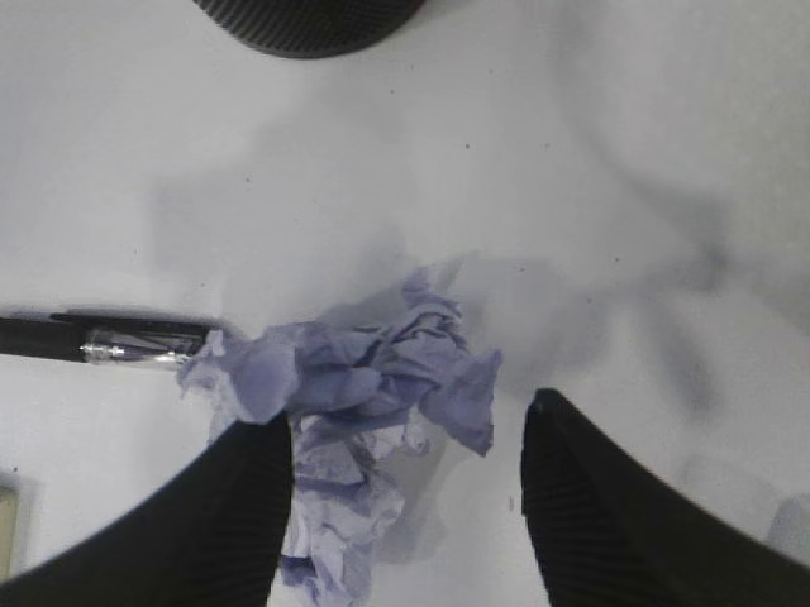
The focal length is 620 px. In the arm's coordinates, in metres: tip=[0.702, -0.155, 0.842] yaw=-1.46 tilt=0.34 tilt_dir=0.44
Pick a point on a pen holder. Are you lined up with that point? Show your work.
Pen holder: at (285, 28)
Going straight down, the gripper lands at: (408, 383)
Gap right in the image ≈ -0.030 m
Gap up in the image ≈ 0.081 m
Image right, in the arm's axes = (cos(yaw), sin(yaw)) = (cos(-1.46), sin(-1.46)) = (0.111, -0.994)
Image up, in the arm's axes = (-sin(yaw), cos(yaw)) = (0.994, 0.111)
Move = gap right × image right + gap up × image up = -0.030 × (0.111, -0.994) + 0.081 × (0.994, 0.111) = (0.077, 0.039) m
Goal = tip + move = (0.702, -0.155) + (0.077, 0.039) = (0.779, -0.116) m
Length of the move = √(0.077² + 0.039²) = 0.086 m
Lined up (within 0.02 m)? 0.086 ≥ 0.02, so no
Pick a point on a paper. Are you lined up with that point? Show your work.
Paper: at (367, 417)
Going straight down, the gripper lands at: (408, 383)
Gap right in the image ≈ -0.009 m
Gap up in the image ≈ -0.007 m
Image right, in the arm's axes = (cos(yaw), sin(yaw)) = (cos(-1.46), sin(-1.46)) = (0.111, -0.994)
Image up, in the arm's axes = (-sin(yaw), cos(yaw)) = (0.994, 0.111)
Move = gap right × image right + gap up × image up = -0.009 × (0.111, -0.994) + (-0.007) × (0.994, 0.111) = (-0.008, 0.008) m
Goal = tip + move = (0.702, -0.155) + (-0.008, 0.008) = (0.694, -0.147) m
Length of the move = √((-0.008)² + 0.008²) = 0.011 m
Lined up (within 0.02 m)? 0.011 < 0.02, so yes
